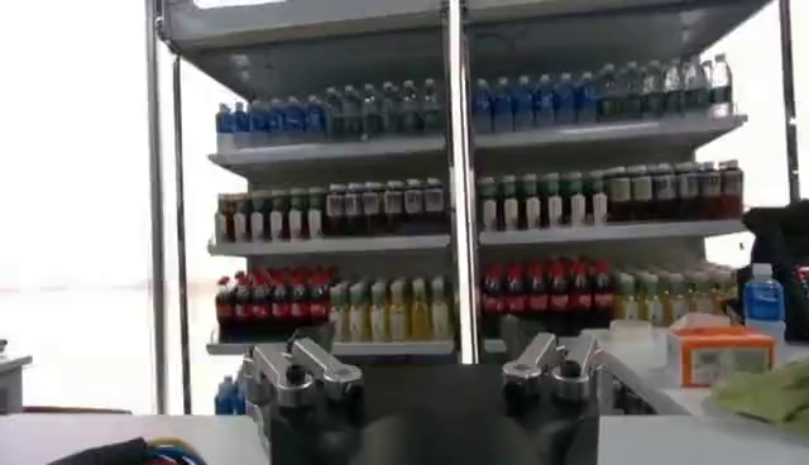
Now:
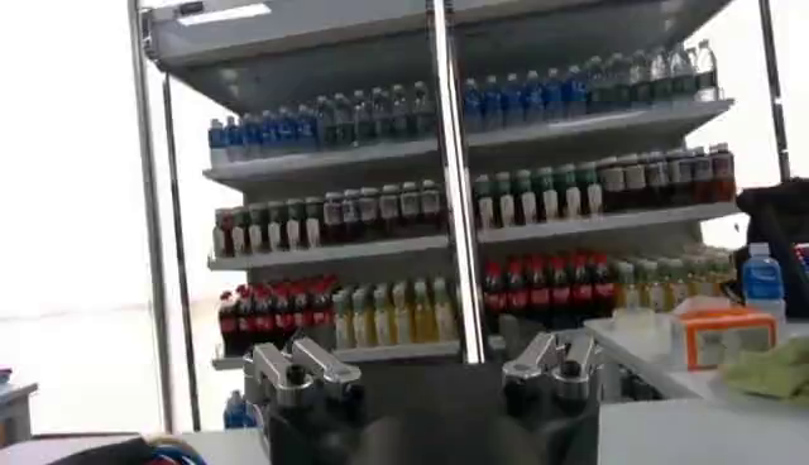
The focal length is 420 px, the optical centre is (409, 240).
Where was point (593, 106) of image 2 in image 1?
[604, 114]
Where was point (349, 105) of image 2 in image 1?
[359, 98]
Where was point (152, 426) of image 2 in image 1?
[144, 407]
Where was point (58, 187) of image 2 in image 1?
[65, 162]
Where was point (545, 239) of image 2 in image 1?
[546, 245]
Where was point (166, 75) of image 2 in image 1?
[177, 56]
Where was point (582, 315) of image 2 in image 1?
[579, 323]
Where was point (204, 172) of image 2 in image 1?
[209, 157]
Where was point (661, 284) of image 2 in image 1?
[661, 298]
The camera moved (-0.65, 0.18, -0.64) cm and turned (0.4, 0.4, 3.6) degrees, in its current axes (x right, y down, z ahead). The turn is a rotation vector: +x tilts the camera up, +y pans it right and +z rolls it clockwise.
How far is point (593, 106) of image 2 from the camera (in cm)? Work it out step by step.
Same point in image 1: (604, 114)
Lens distortion: small
Corrected for the turn = (604, 114) rotated by (-0.4, -0.4, -3.6) degrees = (592, 106)
Shift in x = 592 - 593 = -1 px, too small to triangulate
Depth by eye ≈ 147.7 cm
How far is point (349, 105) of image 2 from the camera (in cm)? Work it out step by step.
Same point in image 1: (359, 98)
Lens distortion: small
Corrected for the turn = (359, 98) rotated by (-0.4, -0.4, -3.6) degrees = (347, 105)
Shift in x = 347 - 349 = -2 px, too small to triangulate
Depth by eye ≈ 155.3 cm
